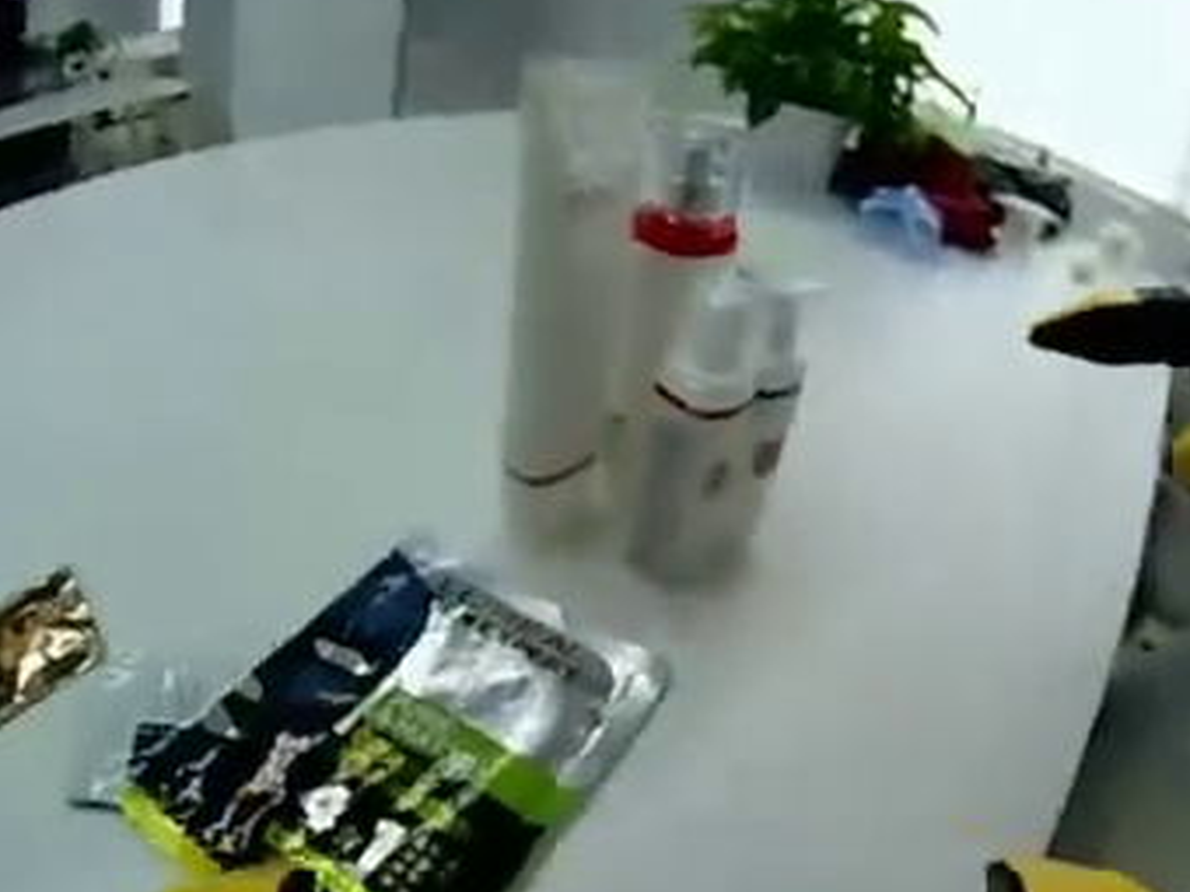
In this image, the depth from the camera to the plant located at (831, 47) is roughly 0.822 meters.
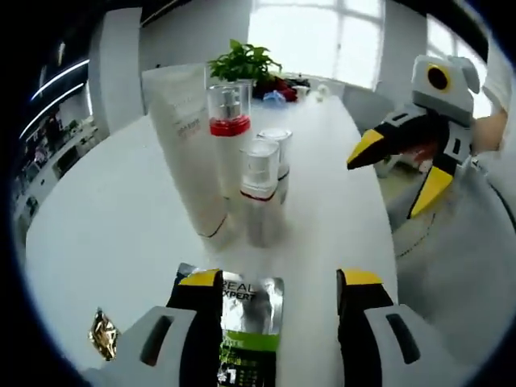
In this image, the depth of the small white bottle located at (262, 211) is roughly 0.152 meters.
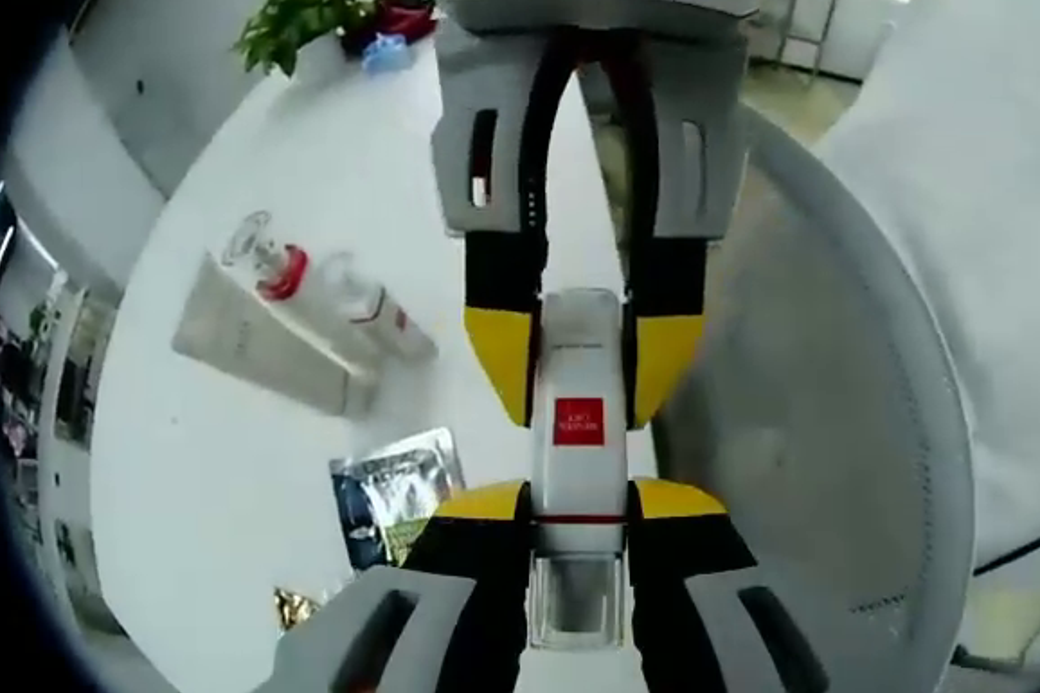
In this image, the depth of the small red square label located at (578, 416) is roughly 0.113 meters.
